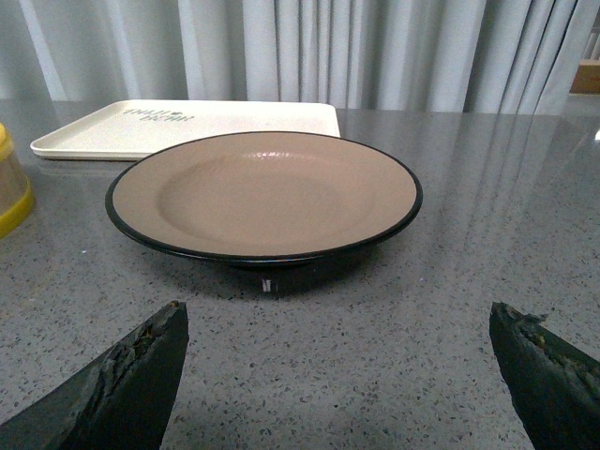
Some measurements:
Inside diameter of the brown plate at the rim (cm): 19.9
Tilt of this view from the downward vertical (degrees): 60
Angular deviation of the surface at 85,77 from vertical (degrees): 2
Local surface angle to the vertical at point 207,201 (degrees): 78
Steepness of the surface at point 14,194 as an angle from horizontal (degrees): 89
